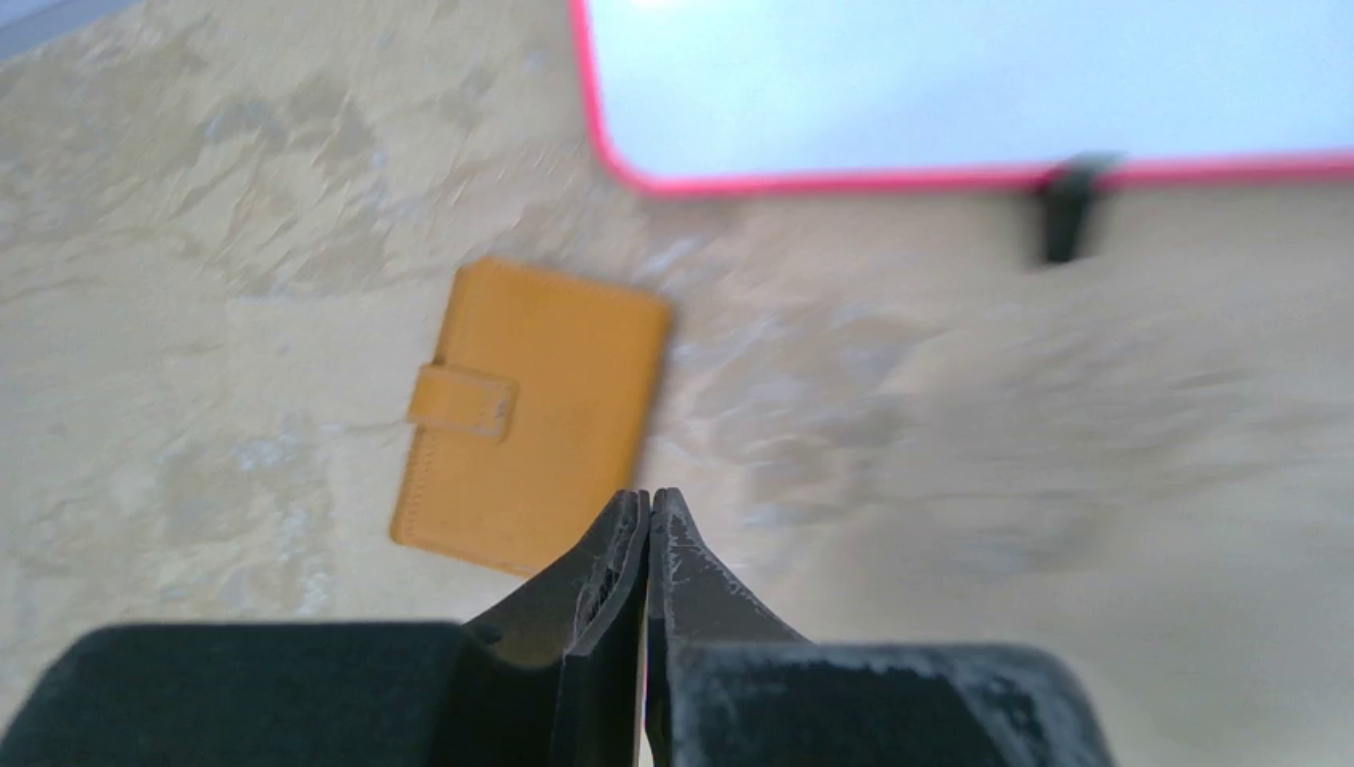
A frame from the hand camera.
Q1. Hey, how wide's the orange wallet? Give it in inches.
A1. Around 3.2 inches.

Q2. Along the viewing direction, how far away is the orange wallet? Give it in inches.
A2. Around 9.0 inches.

